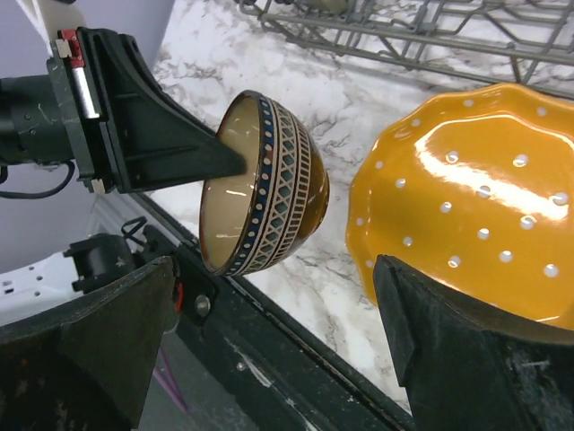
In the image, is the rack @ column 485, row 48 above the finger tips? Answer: Yep.
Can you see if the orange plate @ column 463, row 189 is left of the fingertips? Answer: Nope.
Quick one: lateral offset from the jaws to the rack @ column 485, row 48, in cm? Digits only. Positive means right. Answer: 15.9
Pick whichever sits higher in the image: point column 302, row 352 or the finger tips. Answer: The finger tips.
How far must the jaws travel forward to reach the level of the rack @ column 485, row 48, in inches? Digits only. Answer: 7.6
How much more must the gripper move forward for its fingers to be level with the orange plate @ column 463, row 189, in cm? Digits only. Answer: 11.0
